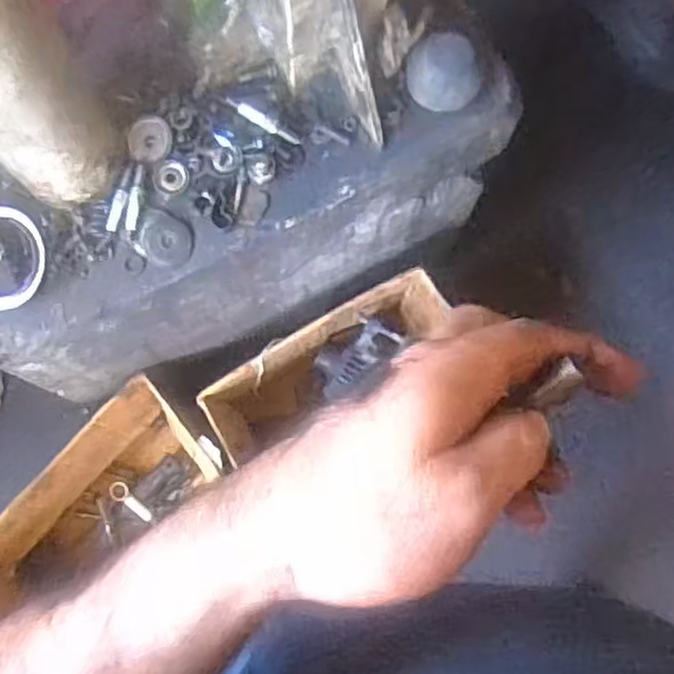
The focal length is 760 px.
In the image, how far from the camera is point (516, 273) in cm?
138.1

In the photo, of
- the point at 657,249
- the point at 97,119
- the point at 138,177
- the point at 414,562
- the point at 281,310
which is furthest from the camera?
the point at 657,249

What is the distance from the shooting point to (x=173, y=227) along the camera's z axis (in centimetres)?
76.7

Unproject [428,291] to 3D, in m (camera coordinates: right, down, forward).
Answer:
(0.122, -0.060, 1.092)

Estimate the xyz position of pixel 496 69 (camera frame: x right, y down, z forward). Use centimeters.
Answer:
(14.8, -25.4, 79.1)

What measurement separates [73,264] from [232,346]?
39.3 cm

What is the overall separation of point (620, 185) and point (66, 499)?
1053 millimetres

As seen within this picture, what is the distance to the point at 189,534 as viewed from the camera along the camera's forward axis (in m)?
0.219

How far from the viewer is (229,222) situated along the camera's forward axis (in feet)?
2.542

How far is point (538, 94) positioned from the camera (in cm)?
136.3

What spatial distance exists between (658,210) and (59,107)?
1072 mm

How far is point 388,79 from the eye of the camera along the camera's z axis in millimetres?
779

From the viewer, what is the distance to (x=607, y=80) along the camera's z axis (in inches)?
53.92

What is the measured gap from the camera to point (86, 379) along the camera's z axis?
3.198ft

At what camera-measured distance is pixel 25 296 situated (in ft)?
2.506

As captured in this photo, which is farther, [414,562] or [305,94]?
[305,94]

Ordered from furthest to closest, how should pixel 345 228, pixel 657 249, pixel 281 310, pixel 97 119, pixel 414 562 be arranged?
pixel 657 249, pixel 281 310, pixel 345 228, pixel 97 119, pixel 414 562

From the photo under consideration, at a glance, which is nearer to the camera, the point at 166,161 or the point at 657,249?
the point at 166,161

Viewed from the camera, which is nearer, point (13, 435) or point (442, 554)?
point (442, 554)

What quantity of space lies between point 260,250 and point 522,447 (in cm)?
61.3

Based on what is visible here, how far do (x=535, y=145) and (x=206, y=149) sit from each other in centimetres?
76.1

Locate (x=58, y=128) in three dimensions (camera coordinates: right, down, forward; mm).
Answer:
(-235, -175, 630)

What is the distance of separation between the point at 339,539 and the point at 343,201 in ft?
2.020
